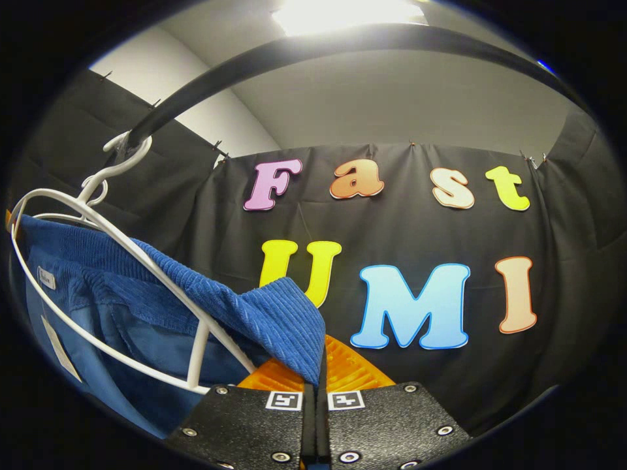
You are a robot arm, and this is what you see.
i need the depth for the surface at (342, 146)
101.4 centimeters
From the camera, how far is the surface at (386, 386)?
6.3 centimeters
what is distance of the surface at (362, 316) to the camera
59.4 centimeters
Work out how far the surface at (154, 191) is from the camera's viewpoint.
84.7 centimeters
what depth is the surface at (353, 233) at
76.4 centimeters
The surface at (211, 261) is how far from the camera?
85.8 centimeters
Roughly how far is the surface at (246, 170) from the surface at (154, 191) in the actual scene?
55.0 centimeters
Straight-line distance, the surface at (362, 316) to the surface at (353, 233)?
34.0 centimeters
